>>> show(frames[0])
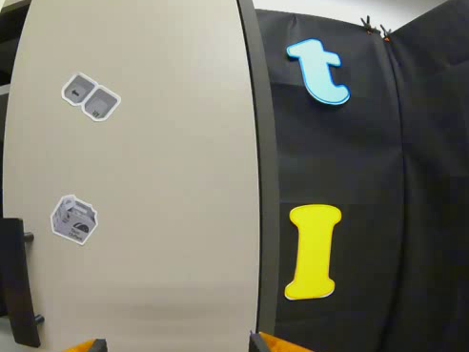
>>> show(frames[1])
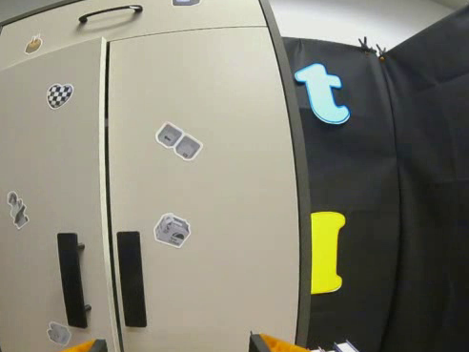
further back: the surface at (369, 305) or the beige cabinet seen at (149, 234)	The surface at (369, 305).
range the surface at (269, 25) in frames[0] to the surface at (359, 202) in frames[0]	73.1 centimetres.
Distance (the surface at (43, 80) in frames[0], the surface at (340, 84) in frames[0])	92.3 centimetres.
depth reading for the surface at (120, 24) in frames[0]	26.6 centimetres.
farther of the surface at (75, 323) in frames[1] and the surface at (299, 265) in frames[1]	The surface at (299, 265) in frames[1].
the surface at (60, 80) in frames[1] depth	32.3 centimetres.
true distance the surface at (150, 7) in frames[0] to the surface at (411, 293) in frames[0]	107.6 centimetres.
